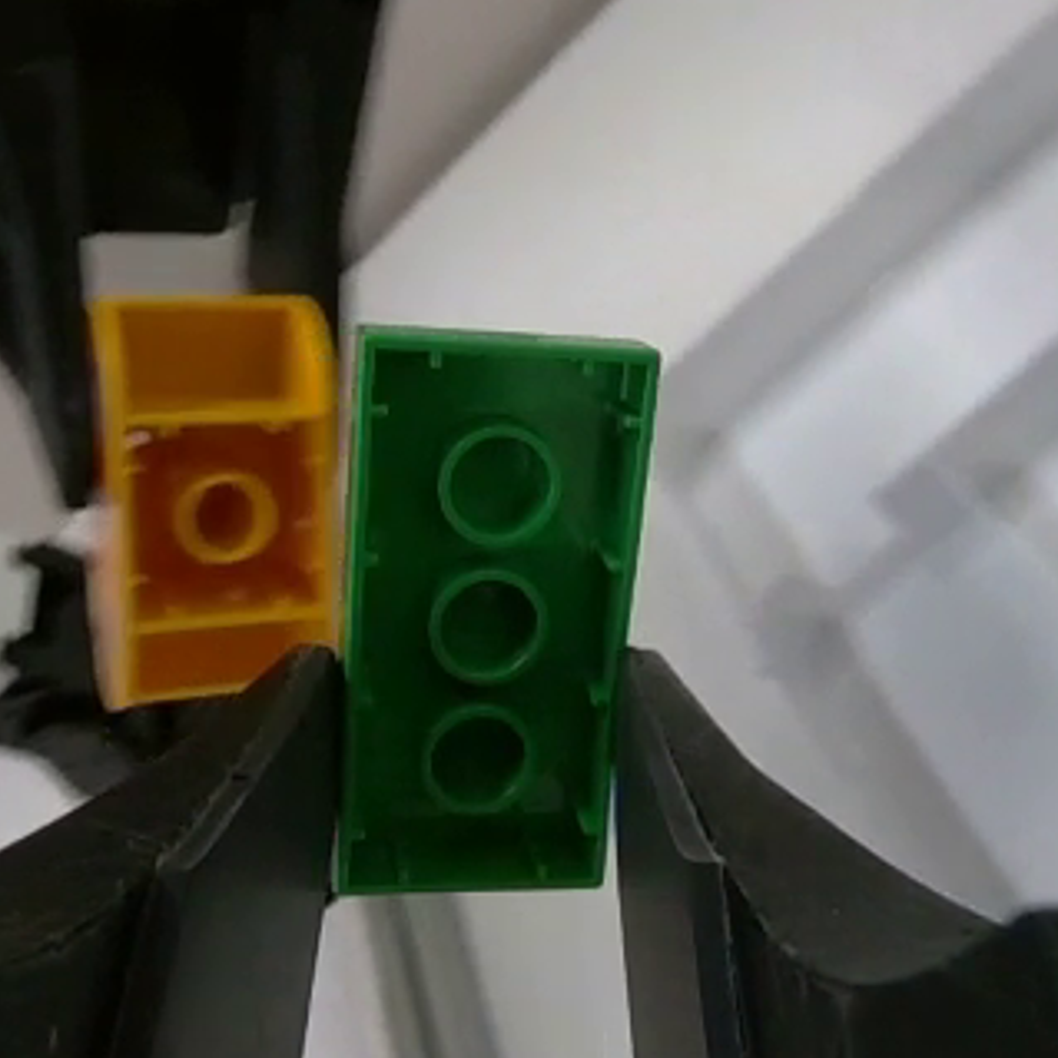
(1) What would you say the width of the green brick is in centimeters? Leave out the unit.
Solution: 3.0
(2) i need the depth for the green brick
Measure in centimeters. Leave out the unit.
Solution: 14.1
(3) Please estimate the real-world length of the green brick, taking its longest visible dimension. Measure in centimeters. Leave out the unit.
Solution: 6.2
